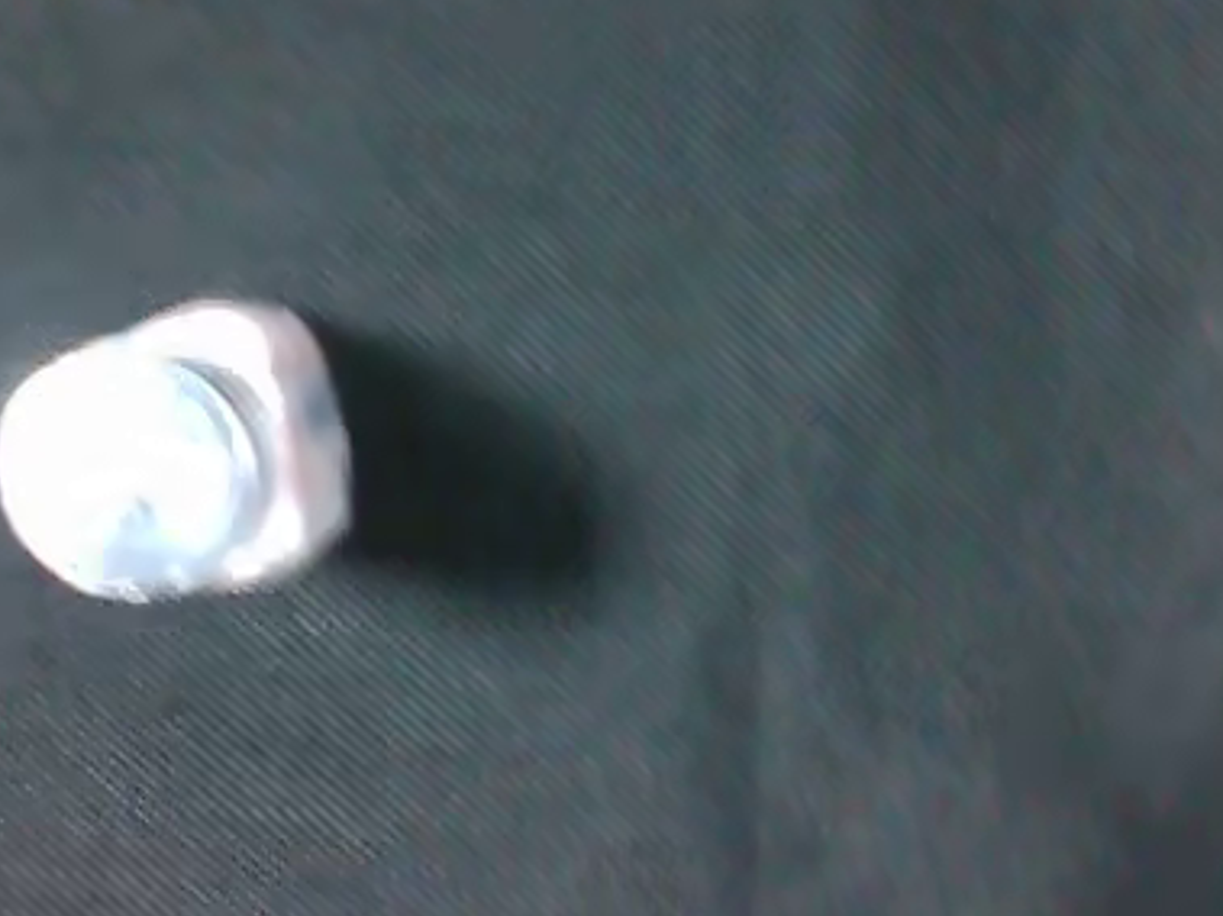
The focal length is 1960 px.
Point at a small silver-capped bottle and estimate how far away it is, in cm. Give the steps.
Pixel: (175, 456)
Edge pixels: (133, 325), (208, 593)
Apparent span = √((208 − 133)² + (593 − 325)²) = 278 px
Physical span ≈ 3.7 cm
Depth = focal length × physical span / apparent span = 1960 × 3.7 / 278 = 26.1 cm
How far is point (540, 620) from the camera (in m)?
0.333
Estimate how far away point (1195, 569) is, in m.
0.335
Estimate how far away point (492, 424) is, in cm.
33.2
